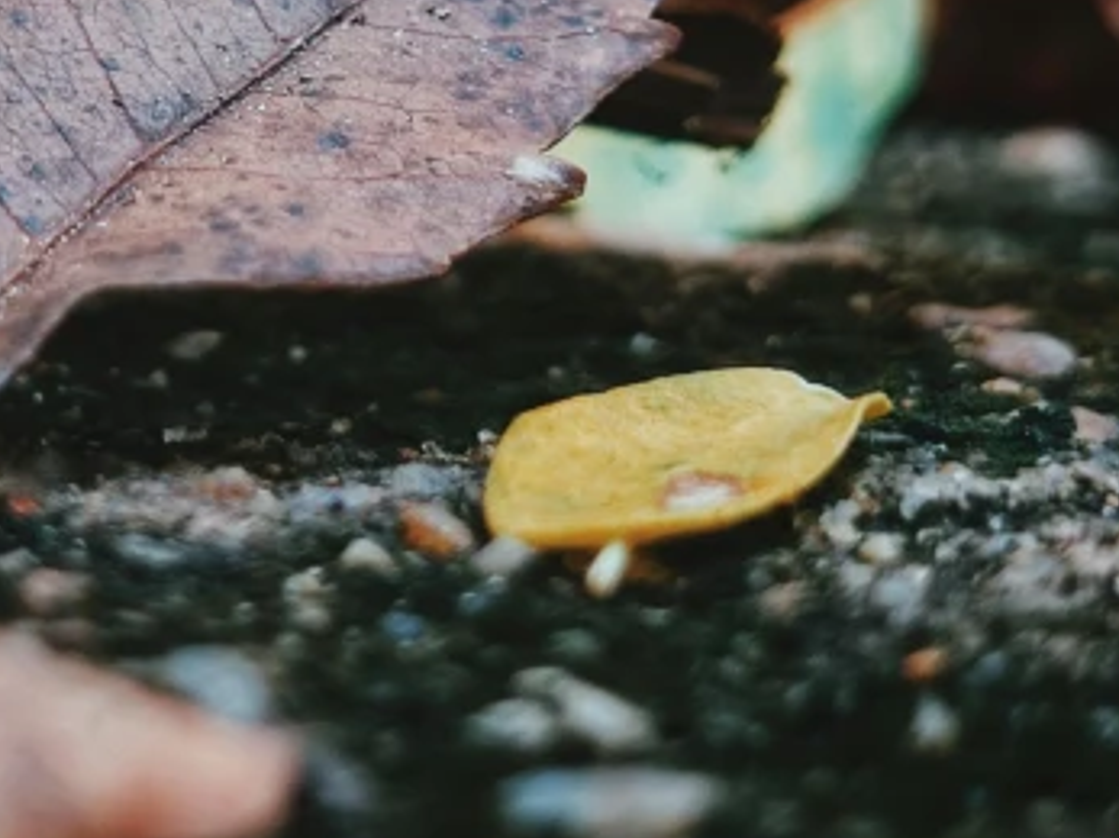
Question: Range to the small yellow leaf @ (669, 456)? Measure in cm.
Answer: approximately 12.3 centimeters

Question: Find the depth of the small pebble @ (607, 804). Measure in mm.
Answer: approximately 103 millimeters

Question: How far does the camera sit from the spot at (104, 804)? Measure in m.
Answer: approximately 0.093 meters

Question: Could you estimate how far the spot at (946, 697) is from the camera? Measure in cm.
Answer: approximately 10.9 centimeters

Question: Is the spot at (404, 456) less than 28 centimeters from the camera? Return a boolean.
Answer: true

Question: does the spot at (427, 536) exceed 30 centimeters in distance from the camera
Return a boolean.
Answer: false

